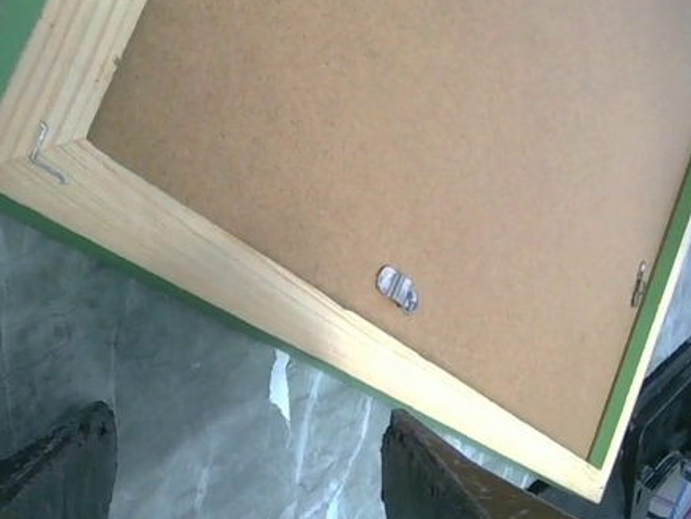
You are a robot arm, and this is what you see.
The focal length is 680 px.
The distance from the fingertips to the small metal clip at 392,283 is 69 mm.
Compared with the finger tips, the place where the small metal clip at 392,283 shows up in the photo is higher.
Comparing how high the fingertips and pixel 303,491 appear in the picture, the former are higher.
